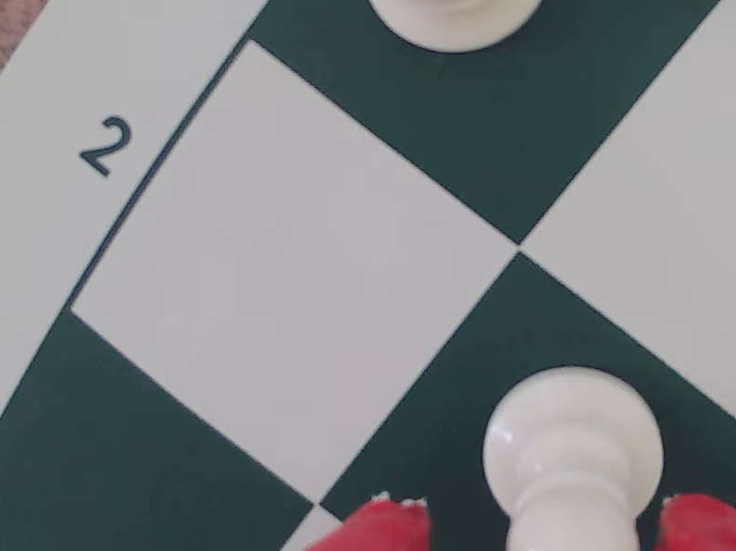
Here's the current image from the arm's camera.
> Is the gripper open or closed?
Open, around a piece
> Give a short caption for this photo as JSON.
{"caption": "Gripper fingertips on either side of a white game piece on a checkered board"}
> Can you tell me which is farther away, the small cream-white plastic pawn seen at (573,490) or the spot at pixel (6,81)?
The spot at pixel (6,81)
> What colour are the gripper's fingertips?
Red
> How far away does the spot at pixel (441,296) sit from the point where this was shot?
119mm
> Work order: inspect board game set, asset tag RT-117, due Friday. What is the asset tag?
The asset tag is RT-117.
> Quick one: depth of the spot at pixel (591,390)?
114mm
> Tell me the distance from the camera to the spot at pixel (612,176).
114mm
